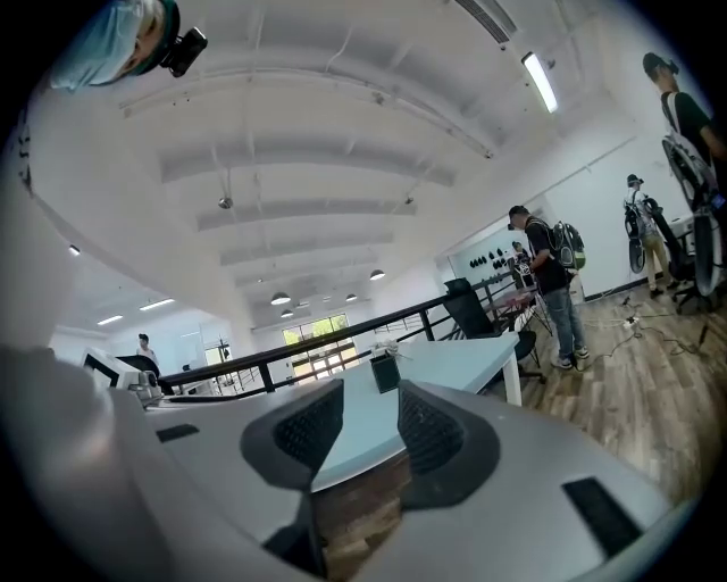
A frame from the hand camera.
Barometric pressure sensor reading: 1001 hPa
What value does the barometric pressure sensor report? The barometric pressure sensor reports 1001 hPa.
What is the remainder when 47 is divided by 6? The remainder when 47 is divided by 6 is 5.
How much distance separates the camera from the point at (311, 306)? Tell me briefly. The point at (311, 306) sits about 6.77 metres away.
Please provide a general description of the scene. The photo shows a spacious indoor room with white walls and a high white ceiling, seen from just behind a pair of dark gripper fingers. A pale table stands ahead beside a dark railing, and several people wearing caps or headgear are present, some of them carrying backpack-like equipment. Office chairs and loose cables can be seen on the right.
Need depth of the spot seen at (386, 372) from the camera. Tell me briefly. The camera is 0.60 metres from the spot seen at (386, 372).
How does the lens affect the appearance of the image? The wide-angle lens curves straight lines and leaves the corners of the image dark.
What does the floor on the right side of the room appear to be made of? The floor appears to be made of wood or wood-effect planks.
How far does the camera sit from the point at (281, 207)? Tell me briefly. Close to 3.43 metres.
